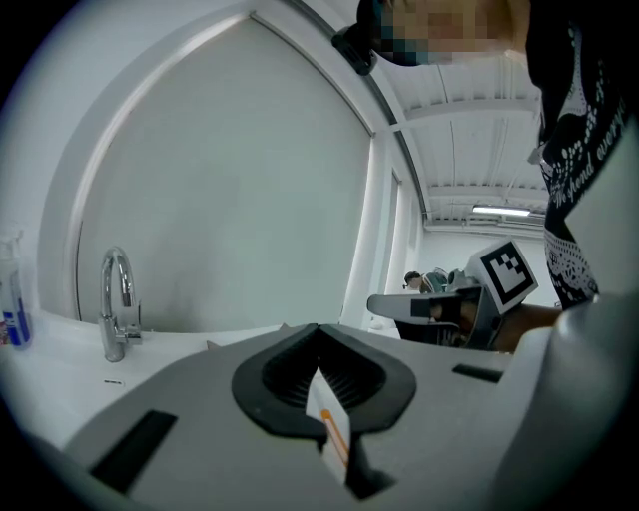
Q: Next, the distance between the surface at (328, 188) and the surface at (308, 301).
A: Roughly 73.1 cm.
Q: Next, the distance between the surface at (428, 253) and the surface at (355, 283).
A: Roughly 264.3 cm.
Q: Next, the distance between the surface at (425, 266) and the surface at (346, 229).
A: Roughly 274.0 cm.
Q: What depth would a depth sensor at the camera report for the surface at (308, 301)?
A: Roughly 90.9 cm.
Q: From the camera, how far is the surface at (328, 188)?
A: Roughly 91.1 cm.
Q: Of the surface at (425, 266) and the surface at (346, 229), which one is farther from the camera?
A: The surface at (425, 266).
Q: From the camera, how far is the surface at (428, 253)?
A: Roughly 282.2 cm.
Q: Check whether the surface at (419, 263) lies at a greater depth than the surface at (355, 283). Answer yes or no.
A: Yes.
